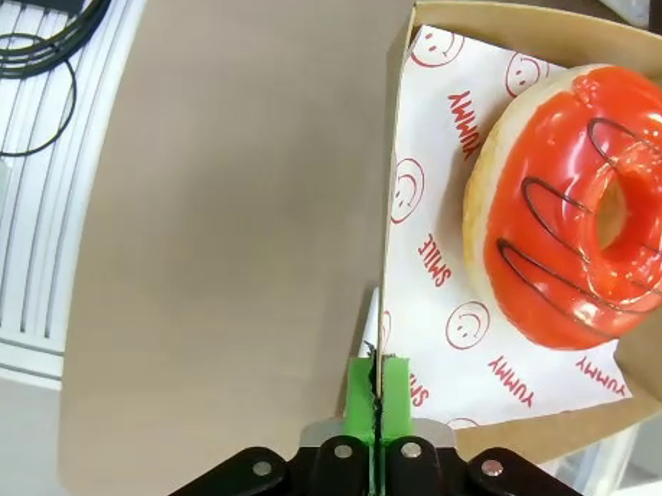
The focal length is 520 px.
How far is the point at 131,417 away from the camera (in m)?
0.43

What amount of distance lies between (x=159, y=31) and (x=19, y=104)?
217mm

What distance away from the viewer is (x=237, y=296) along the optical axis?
0.45 m

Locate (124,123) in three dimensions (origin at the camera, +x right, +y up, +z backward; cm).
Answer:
(-16.9, 10.1, -39.5)

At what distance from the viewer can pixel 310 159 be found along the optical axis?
1.481 feet

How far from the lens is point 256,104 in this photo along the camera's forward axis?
1.406 feet

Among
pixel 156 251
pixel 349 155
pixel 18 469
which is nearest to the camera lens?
pixel 156 251

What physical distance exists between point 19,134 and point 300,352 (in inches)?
14.96

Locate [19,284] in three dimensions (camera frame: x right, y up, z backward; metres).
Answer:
(-0.348, -0.040, -0.510)

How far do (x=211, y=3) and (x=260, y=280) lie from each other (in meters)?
0.24

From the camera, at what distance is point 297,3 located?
42.7 centimetres

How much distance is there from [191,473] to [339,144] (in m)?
0.34

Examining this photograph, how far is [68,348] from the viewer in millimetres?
403

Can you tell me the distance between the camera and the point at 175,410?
1.441 feet

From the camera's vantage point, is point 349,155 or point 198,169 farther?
point 349,155

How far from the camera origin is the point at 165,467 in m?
0.44

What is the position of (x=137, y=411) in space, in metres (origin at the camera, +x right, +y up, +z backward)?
(-0.173, -0.144, -0.428)

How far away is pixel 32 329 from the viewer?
519 millimetres

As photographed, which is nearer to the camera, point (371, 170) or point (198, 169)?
point (198, 169)

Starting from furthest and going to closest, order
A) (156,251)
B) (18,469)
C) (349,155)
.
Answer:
(18,469)
(349,155)
(156,251)

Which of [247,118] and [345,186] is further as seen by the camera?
[345,186]

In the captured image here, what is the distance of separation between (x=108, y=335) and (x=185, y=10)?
28.0 centimetres

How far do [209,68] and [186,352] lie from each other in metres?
0.24
